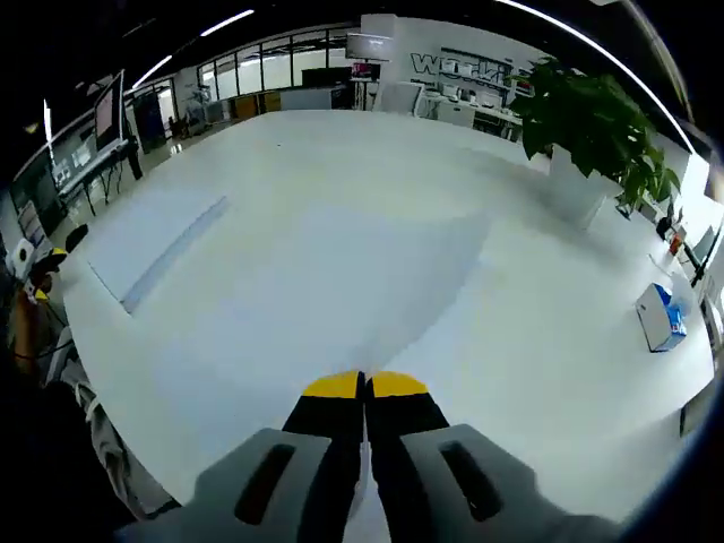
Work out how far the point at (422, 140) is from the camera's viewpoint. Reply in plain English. The distance between the camera and the point at (422, 140) comes out to 57 cm.
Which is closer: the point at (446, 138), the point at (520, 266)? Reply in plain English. Comparing the point at (446, 138) with the point at (520, 266), the nearer to the camera is the point at (520, 266).
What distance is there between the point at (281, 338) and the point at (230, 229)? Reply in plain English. From the point at (281, 338) to the point at (230, 229) it is 18 cm.
